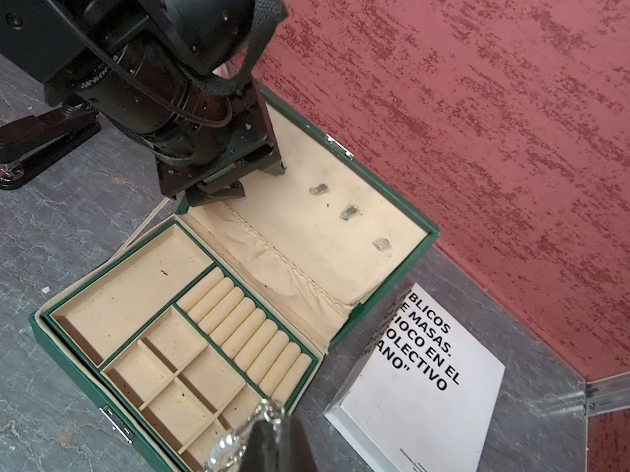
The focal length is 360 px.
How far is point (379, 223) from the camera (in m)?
0.348
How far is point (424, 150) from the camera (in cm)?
60.7
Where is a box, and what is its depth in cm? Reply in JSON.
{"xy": [202, 325], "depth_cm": 36.3}
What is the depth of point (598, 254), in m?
0.534
